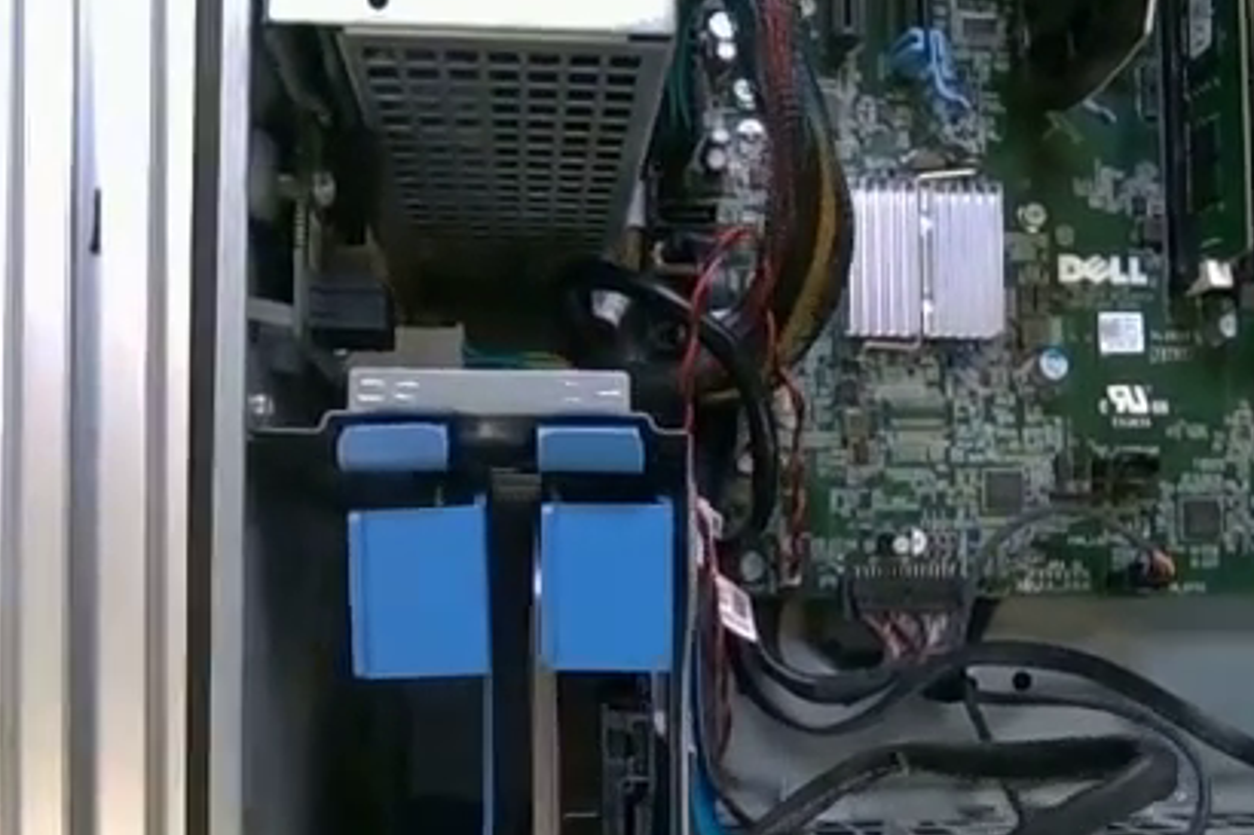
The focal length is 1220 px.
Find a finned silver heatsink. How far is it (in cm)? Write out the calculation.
Location: (931, 243)
Edges: (925, 181), (925, 341)
Apparent span = 341 - 181 = 160 px
True span: about 4.4 cm
Depth = focal length * true span / apparent span = 1220 * 4.4 / 160 = 33.5 cm
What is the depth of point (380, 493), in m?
0.193
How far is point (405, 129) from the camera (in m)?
0.216
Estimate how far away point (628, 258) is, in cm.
32.3
